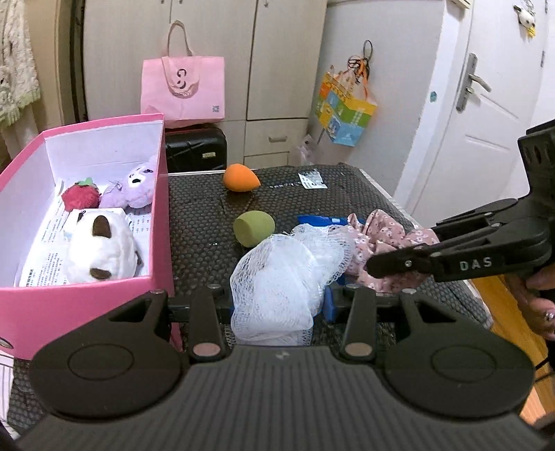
If this photo were rotated a full 360 degrees, would the purple plush near (x=134, y=191) end up to the left or right of the orange sponge near (x=239, y=179)?
left

To drag a cursor across this photo from the green sponge near (x=253, y=226) to the red strawberry plush near (x=83, y=194), which way would you move the mouse, right or left?
left

If this photo were printed on thin paper and viewed through the back against a light, would the green sponge near (x=253, y=226) appear to the right or left of the red strawberry plush near (x=83, y=194)?
left

The purple plush near (x=134, y=191) lands on which side, right or left, if the image is flipped top-to-bottom?
left

